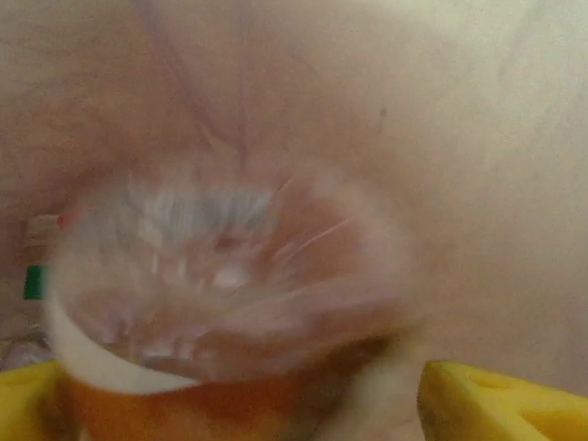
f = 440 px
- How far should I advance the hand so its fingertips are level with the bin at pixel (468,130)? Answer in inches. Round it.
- 2 inches
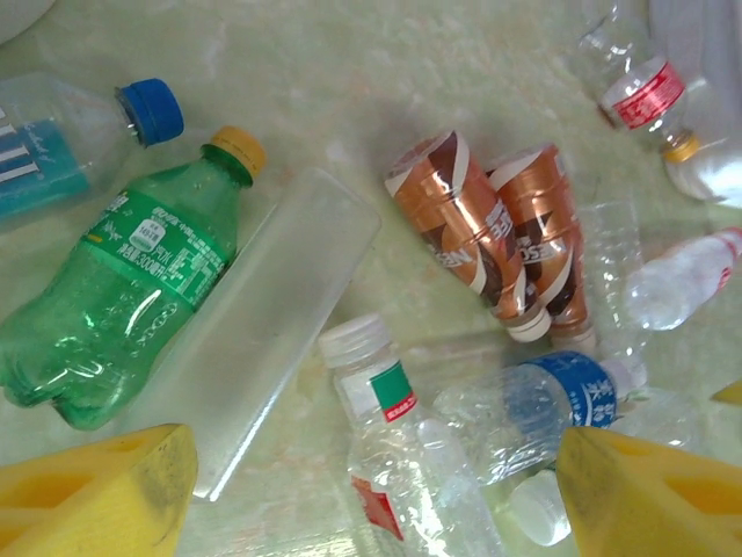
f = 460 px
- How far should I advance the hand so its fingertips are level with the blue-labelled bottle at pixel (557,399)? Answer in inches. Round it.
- 6 inches
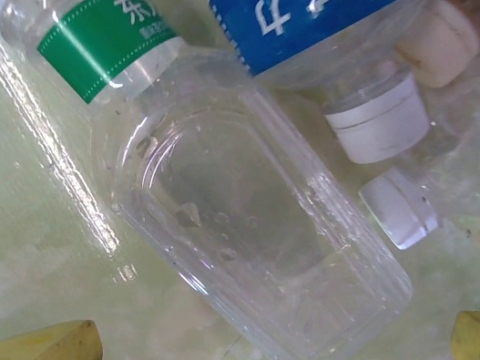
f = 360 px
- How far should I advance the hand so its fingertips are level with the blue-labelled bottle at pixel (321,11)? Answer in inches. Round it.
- 1 inch
